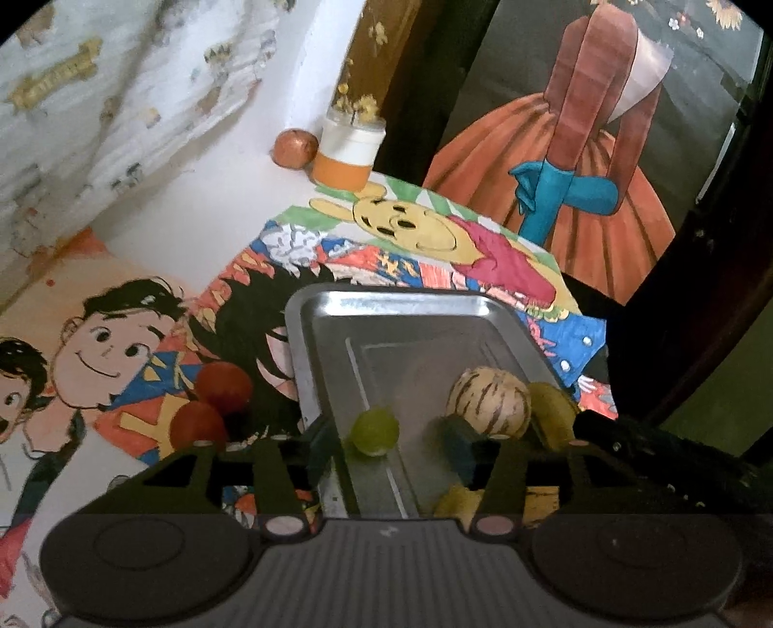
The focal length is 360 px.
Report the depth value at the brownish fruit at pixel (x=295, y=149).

Estimated at 442 mm.

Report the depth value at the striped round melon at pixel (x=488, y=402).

Estimated at 189 mm.

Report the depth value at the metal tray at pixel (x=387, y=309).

Estimated at 287 mm.

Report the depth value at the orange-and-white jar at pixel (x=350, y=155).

Estimated at 416 mm.

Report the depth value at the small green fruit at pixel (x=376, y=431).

Estimated at 185 mm.

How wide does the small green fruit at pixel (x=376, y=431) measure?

I'd say 26 mm.

